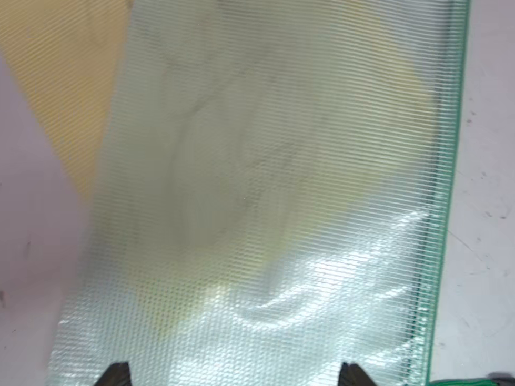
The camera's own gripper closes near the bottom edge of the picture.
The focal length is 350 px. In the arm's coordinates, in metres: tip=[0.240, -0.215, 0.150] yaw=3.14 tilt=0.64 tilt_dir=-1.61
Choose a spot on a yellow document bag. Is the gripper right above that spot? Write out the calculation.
Yellow document bag: at (30, 11)
Where the gripper would land: (224, 304)
Error right in the image ~ -0.142 m
Error up in the image ~ 0.195 m
Image right, in the arm's axes = (cos(yaw), sin(yaw)) = (cos(3.14), sin(3.14)) = (-1.000, 0.002)
Image up, in the arm's axes = (-sin(yaw), cos(yaw)) = (-0.002, -1.000)
Move = error right * image right + error up * image up = -0.142 * (-1.000, 0.002) + 0.195 * (-0.002, -1.000) = (0.142, -0.195) m
New position = tip + move = (0.240, -0.215) + (0.142, -0.195) = (0.382, -0.410) m
Length of the move = sqrt(0.142**2 + (-0.195)**2) = 0.241 m
Lined up (within 0.02 m)? 0.241 >= 0.02, so no
